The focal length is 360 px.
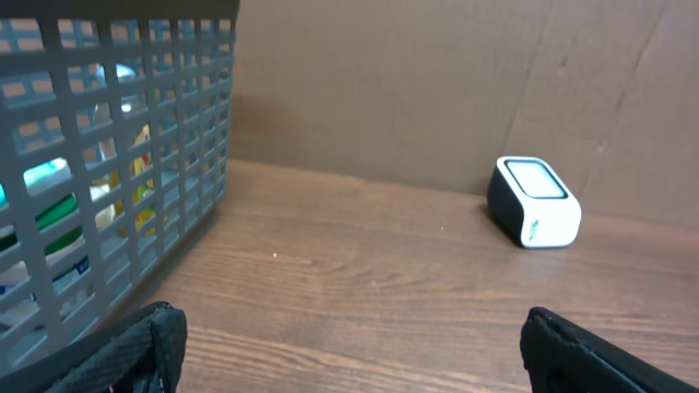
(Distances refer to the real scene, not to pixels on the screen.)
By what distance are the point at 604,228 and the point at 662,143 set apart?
158 millimetres

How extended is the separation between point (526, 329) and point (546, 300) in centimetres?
34.9

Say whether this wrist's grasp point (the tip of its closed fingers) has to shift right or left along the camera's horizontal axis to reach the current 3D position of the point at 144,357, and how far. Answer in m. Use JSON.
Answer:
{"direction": "left", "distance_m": 0.046}

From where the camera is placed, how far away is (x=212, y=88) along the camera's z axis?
1.140ft

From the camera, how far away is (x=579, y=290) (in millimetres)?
411

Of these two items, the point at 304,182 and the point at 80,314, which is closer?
the point at 80,314

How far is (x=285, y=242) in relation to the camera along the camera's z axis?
440 mm

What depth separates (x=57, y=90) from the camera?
7.12 inches

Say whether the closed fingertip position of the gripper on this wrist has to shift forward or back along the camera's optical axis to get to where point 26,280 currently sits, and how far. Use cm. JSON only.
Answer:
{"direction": "forward", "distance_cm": 9.1}

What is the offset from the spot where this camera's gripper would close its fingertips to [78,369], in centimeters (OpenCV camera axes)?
(-4.7, -0.3, -3.4)

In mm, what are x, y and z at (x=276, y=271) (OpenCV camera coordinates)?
(-81, 81, 389)

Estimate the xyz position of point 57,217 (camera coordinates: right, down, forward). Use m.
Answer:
(-0.198, 0.014, 0.237)

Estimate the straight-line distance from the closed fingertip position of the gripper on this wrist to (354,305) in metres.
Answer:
0.27

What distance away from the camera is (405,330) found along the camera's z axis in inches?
13.09

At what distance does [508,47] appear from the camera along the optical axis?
52.3cm

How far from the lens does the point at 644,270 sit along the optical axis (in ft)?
1.51

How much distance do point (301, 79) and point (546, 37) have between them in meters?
0.38

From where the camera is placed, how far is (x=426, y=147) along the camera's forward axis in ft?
2.00

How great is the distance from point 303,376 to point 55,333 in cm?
16.7

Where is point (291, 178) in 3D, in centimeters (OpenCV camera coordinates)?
(-10.2, -3.2, 60.8)

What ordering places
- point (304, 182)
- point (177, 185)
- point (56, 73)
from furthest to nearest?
point (304, 182) > point (177, 185) > point (56, 73)

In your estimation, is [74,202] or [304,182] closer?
[74,202]

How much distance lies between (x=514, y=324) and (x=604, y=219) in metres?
0.35

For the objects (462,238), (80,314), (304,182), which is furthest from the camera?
(304,182)

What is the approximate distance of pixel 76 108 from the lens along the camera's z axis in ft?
0.64

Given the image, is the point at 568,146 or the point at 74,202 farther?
the point at 568,146

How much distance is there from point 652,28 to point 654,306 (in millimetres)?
374
